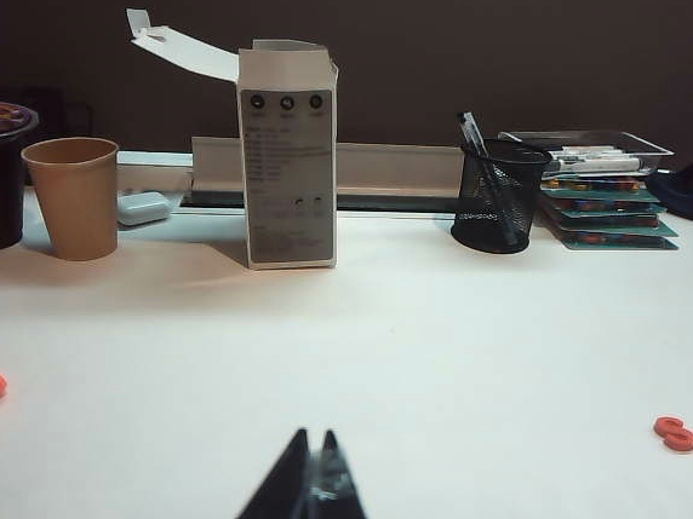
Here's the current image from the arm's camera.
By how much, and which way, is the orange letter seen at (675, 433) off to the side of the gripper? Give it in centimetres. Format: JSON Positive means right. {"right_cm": 19.7}
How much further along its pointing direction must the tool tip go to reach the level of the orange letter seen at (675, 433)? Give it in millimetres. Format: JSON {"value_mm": 174}
